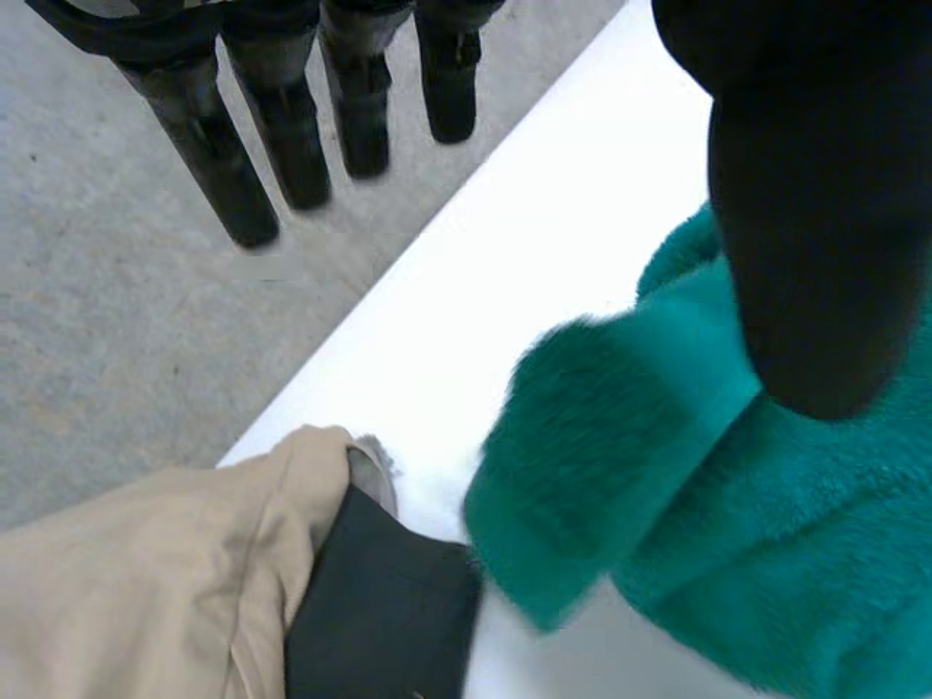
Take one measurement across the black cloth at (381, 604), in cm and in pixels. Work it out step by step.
Physical size ≈ 8.4 cm
Opposite edges: (307, 590), (473, 622)
Apparent size = √((473 − 307)² + (622 − 590)²) = 169 px
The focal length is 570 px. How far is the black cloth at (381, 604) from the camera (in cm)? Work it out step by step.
Depth = focal length × physical size / apparent size = 570 × 8.4 / 169 = 28.3 cm
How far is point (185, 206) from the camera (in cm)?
58.3
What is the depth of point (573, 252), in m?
0.438
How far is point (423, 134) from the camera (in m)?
0.714
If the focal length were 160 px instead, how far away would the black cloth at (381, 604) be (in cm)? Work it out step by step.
Depth = focal length × physical size / apparent size = 160 × 8.4 / 169 = 8.0 cm
